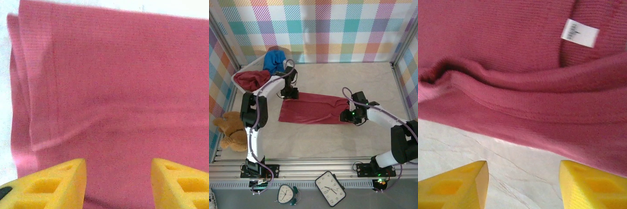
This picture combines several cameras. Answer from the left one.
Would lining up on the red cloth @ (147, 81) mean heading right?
yep
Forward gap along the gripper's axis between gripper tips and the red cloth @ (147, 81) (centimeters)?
5.1 centimeters
